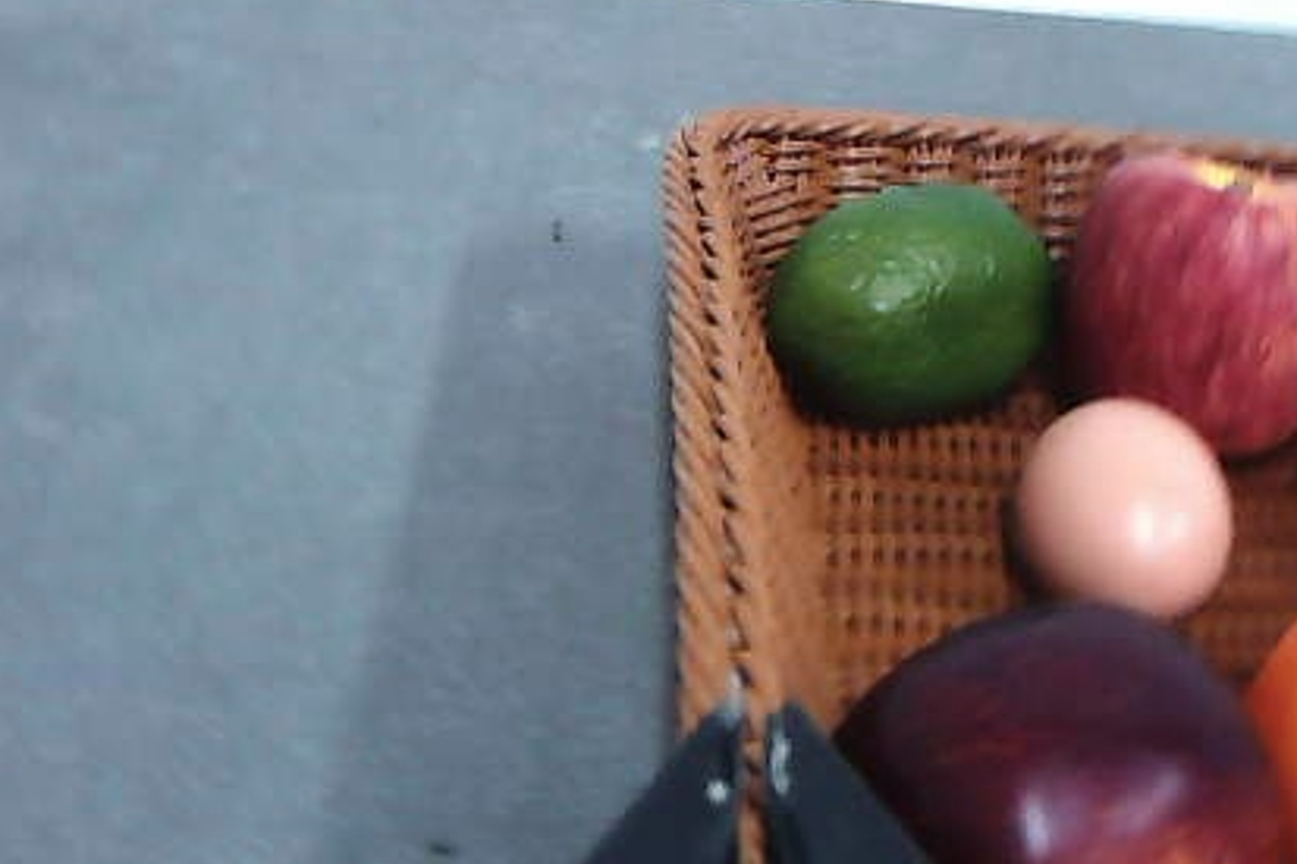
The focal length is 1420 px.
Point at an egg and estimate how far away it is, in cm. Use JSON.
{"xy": [1125, 513], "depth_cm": 28.8}
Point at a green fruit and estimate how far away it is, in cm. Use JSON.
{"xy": [909, 303], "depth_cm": 33.5}
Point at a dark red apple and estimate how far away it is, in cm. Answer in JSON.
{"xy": [1216, 284], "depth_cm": 33.0}
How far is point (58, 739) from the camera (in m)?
0.267
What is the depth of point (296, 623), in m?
0.300
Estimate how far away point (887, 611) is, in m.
0.306
